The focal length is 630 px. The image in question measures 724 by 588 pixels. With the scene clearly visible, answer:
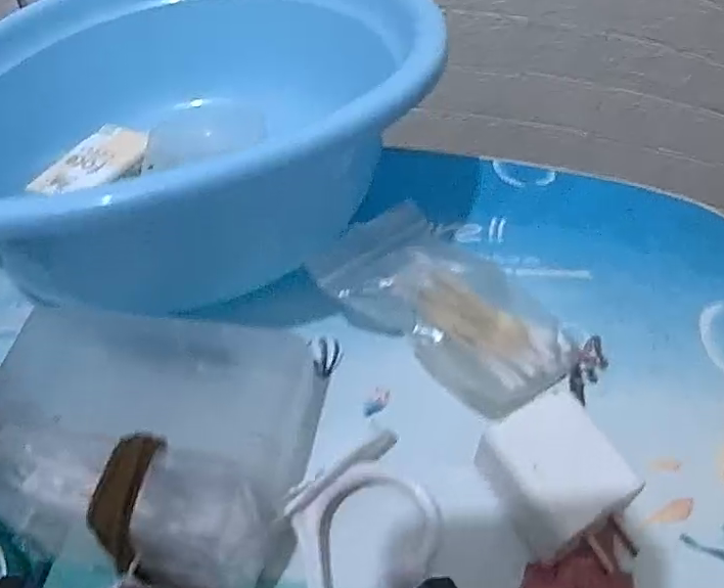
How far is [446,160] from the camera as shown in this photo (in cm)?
33.5

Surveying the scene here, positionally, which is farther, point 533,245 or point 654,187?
point 654,187

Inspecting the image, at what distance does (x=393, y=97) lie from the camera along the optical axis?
0.19 metres

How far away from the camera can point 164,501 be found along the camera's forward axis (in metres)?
0.14

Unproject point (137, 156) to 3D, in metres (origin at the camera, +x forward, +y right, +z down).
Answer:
(0.301, -0.110, -0.073)

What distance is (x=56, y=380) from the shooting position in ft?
0.65

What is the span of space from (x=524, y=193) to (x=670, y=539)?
183 millimetres

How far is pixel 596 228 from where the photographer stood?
0.982 feet

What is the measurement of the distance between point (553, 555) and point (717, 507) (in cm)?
7.9

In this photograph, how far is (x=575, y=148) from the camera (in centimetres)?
80.7

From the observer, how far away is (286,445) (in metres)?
0.19

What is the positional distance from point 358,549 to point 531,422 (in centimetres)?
6.9

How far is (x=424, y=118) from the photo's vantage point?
2.700 ft

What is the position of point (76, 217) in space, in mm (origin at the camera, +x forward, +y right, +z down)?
(157, -76, -23)

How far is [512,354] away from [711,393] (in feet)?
0.31

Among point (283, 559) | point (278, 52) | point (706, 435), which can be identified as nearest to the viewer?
point (283, 559)

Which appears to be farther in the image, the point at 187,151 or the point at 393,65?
the point at 187,151

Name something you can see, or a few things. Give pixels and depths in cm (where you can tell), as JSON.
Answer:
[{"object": "white charger", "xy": [556, 476], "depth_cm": 18.0}, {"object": "clear box", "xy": [209, 133]}, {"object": "small box", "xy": [96, 164], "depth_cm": 29.9}, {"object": "blue basin", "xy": [152, 179], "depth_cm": 16.2}]
